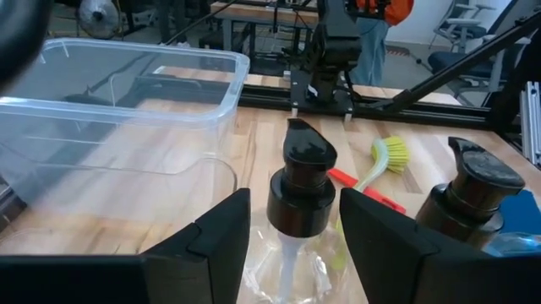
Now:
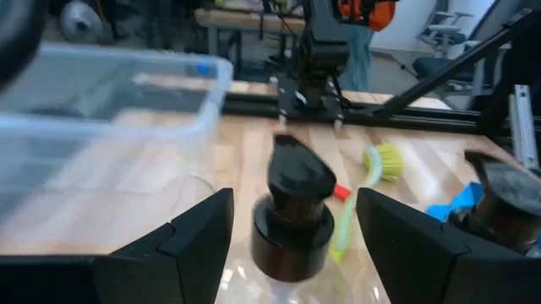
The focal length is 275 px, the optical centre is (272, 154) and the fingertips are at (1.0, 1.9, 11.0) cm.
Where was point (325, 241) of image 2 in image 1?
[327, 203]
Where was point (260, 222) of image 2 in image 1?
[276, 187]
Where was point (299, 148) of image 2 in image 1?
[309, 130]
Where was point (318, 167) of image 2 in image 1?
[324, 145]
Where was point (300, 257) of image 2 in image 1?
[307, 214]
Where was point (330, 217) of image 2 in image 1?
[333, 188]
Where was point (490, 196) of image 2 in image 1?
[462, 172]
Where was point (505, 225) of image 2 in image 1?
[473, 195]
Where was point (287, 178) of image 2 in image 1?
[299, 152]
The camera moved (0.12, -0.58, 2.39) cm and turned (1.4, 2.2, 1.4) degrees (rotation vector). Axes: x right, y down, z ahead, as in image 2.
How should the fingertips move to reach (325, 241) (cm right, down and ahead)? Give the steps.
In image 1: (327, 203)
Lens distortion: small
Corrected for the turn = (327, 203) rotated by (-1.4, -2.2, -1.4) degrees = (318, 208)
Parallax in y = 208 − 241 = -33 px
Pixels from centre = 208 − 154 = 54 px
Depth = (focal length × move down − pixels from centre × move ahead) / parallax = (275 × (-0.58) − 54 × 2.39) / (-33) = (-159.5 − 129.06) / (-33) = -288.56 / (-33) = 8.7 cm
Right of the camera = (x − centre x) × depth / focal length = (325 − 272) × 8.7 / 275 = 1.7 cm
Down from the camera = (y − centre y) × depth / focal length = (241 − 154) × 8.7 / 275 = 2.8 cm
From the fingertips = (right, down, depth) − fingertips = (1.7, 2.8, 8.7) − (1.0, 1.9, 11.0) = (0.7, 0.9, -2.3) cm
If I closed now, would that point be between the fingertips? yes
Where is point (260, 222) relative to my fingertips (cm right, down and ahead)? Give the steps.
In image 1: (276, 187)
Lens distortion: small
Corrected for the turn = (276, 187) rotated by (-1.4, -2.2, -1.4) degrees = (266, 194)
Parallax in y = 194 − 222 = -28 px
Pixels from centre = 194 − 154 = 40 px
Depth = (focal length × move down − pixels from centre × move ahead) / parallax = (275 × (-0.58) − 40 × 2.39) / (-28) = (-159.5 − 95.6) / (-28) = -255.1 / (-28) = 9.1 cm
Right of the camera = (x − centre x) × depth / focal length = (260 − 272) × 9.1 / 275 = -0.4 cm
Down from the camera = (y − centre y) × depth / focal length = (222 − 154) × 9.1 / 275 = 2.3 cm
From the fingertips = (right, down, depth) − fingertips = (-0.4, 2.3, 9.1) − (1.0, 1.9, 11.0) = (-1.4, 0.4, -1.9) cm
If I closed now, would that point be between the fingertips? yes
